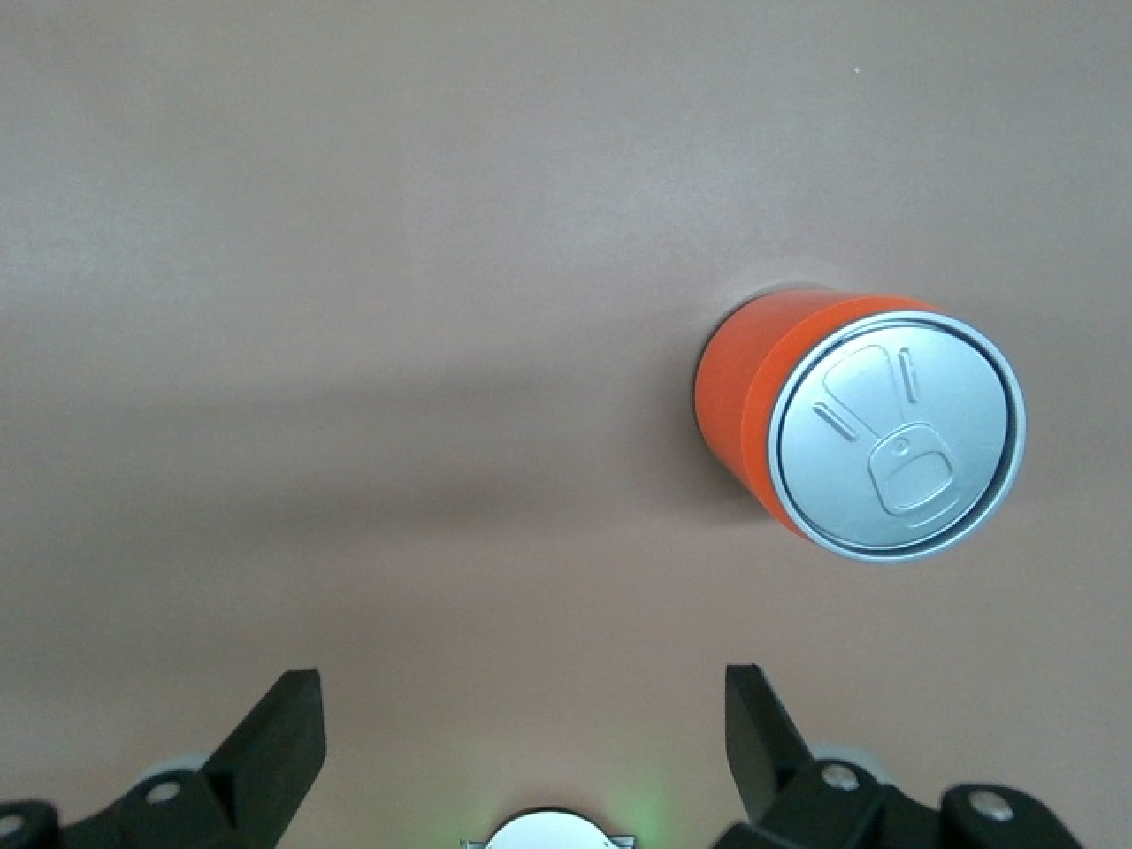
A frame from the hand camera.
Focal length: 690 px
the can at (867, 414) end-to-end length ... 24.6 cm.
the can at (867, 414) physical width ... 16.2 cm.
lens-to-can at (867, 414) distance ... 42.5 cm.
